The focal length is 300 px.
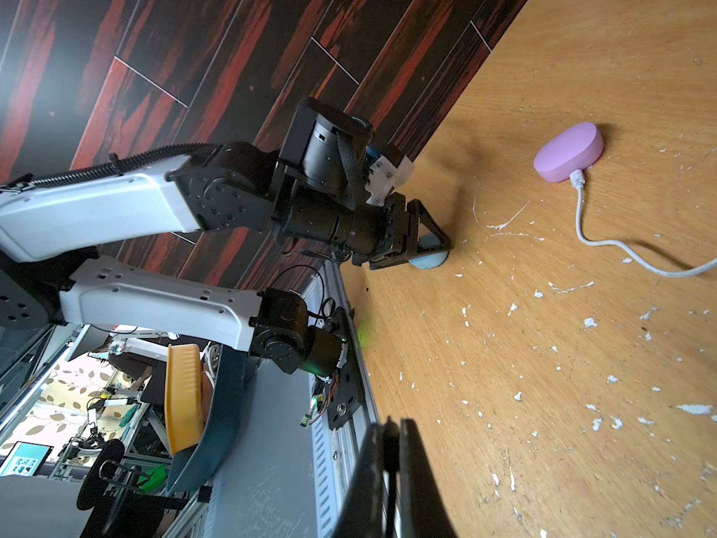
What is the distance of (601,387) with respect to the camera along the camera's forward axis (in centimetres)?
19.6

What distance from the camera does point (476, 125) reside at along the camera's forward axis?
473 millimetres

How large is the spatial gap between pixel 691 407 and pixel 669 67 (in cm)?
27.9

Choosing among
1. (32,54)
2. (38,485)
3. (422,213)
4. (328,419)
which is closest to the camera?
(422,213)

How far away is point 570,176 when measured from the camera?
0.283m

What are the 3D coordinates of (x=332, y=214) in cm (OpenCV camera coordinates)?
(-2.4, -5.2, 30.6)

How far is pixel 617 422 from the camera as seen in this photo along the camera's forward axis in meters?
0.181

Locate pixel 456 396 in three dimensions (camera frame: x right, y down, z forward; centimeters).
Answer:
(9.7, 11.6, 28.8)

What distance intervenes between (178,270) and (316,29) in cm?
55.0

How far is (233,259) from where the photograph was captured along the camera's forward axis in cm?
73.2

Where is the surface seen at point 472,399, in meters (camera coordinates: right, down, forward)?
(0.107, 0.113, 0.273)

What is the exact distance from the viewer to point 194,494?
2.339 ft

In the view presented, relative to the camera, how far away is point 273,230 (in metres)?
0.295

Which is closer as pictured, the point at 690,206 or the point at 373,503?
the point at 373,503

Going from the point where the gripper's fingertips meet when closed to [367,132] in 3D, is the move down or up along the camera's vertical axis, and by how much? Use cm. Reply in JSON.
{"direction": "up", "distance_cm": 16.1}

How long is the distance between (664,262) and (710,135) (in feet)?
0.331

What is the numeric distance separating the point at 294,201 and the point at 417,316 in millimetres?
207

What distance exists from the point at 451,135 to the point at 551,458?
47.4cm

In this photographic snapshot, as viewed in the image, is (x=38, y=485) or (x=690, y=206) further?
(x=38, y=485)

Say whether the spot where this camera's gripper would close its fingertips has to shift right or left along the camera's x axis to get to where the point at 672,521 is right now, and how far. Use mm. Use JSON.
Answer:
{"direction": "right", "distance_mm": 158}

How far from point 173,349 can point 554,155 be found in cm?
92.0

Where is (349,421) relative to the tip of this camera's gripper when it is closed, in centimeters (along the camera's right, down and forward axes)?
(-1.8, 14.0, 31.1)

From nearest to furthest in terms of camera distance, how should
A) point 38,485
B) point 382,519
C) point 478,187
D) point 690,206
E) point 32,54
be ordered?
point 382,519, point 690,206, point 478,187, point 32,54, point 38,485

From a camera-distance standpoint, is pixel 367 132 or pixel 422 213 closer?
pixel 367 132

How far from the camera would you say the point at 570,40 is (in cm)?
37.6

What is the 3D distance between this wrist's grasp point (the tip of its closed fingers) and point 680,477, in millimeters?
185

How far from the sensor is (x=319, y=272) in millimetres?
762
